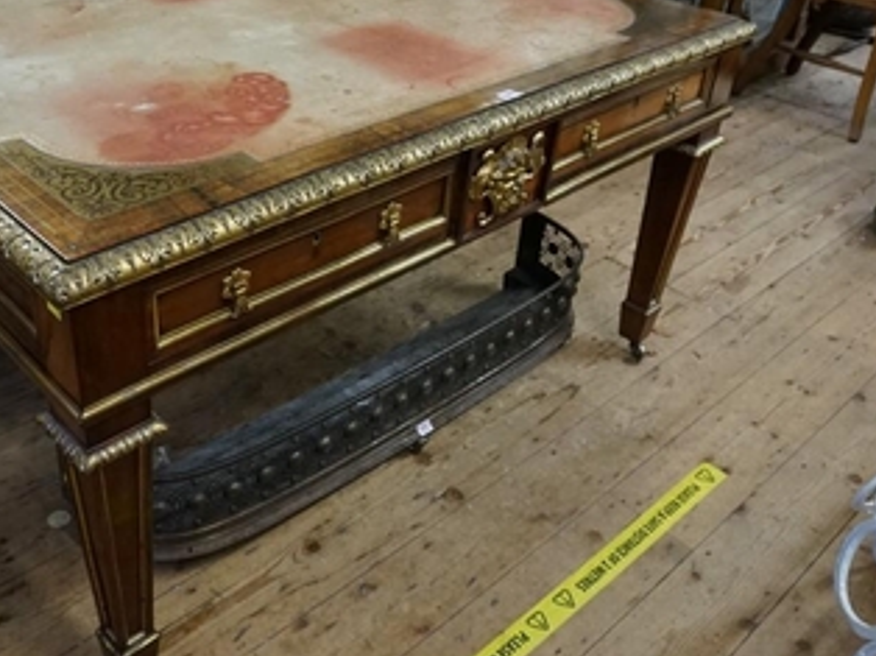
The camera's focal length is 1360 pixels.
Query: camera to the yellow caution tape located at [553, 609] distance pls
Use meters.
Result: That's 2.31 m.
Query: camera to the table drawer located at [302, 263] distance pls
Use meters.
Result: That's 1.87 m.
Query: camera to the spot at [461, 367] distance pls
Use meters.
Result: That's 2.66 m.
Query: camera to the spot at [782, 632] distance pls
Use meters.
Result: That's 2.29 m.
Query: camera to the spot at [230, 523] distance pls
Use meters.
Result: That's 2.36 m.
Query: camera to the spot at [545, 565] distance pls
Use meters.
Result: That's 2.39 m.
